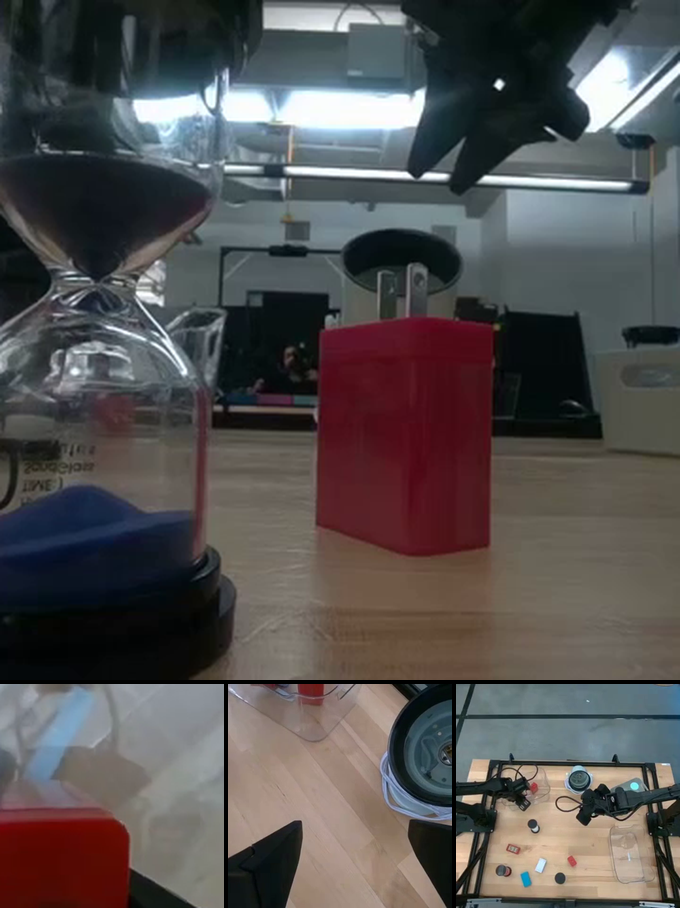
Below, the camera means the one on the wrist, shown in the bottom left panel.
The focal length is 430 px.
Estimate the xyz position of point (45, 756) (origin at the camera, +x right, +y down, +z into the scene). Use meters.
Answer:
(-0.024, -0.014, 0.153)

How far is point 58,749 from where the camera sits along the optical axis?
0.503ft

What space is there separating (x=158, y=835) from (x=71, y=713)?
0.05m

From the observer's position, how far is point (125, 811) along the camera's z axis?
0.16 metres

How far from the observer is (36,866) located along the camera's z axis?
0.246 ft

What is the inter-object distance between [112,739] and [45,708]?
26 millimetres

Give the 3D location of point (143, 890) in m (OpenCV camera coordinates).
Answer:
(0.006, 0.019, 0.089)

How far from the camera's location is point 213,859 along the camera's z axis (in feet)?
0.54

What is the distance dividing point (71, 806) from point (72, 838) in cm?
1.4

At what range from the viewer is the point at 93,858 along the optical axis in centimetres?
7.8

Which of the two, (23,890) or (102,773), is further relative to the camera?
(102,773)

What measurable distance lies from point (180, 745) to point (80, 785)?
0.04 m

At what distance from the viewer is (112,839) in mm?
78

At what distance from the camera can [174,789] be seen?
0.16 m

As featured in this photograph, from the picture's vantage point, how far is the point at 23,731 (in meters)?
0.15

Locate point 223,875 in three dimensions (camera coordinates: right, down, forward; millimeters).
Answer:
(37, 28, 164)

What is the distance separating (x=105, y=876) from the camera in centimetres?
7.9
